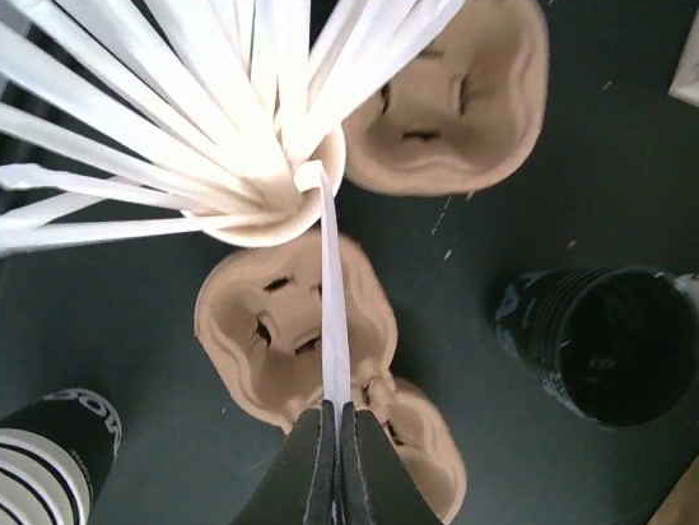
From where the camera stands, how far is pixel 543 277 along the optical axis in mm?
321

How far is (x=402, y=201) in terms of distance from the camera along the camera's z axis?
0.36 metres

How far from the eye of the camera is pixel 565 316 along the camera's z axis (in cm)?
26.1

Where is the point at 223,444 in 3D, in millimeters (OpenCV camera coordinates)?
(-91, 131, 356)

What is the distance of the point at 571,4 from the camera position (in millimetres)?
371

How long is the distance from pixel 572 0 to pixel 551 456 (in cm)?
34.8

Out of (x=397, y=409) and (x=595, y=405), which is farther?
(x=397, y=409)

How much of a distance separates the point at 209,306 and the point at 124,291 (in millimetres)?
100

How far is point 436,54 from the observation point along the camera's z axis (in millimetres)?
284

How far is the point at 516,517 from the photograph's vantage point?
396 millimetres

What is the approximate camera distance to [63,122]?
1.105ft

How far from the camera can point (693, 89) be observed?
1.227 feet

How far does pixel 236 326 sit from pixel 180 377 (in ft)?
0.28

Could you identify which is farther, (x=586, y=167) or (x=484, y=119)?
(x=586, y=167)

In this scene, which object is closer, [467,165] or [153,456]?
[467,165]

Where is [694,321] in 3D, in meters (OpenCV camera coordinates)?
(0.188, 0.032, 0.275)

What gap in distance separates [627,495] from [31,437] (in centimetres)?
43.0
